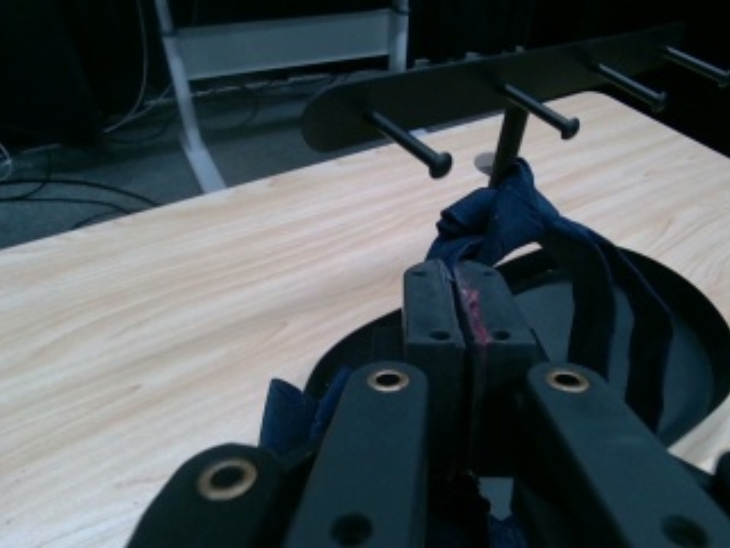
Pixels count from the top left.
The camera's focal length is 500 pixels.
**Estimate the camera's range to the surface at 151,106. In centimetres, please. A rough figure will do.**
179 cm

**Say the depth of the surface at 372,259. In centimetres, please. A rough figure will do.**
40 cm

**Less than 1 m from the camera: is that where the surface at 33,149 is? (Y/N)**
N

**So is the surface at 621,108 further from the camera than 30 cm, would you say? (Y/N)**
Y

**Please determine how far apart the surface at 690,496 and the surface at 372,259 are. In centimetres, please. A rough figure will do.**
35 cm

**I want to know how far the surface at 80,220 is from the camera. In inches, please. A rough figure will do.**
55 in

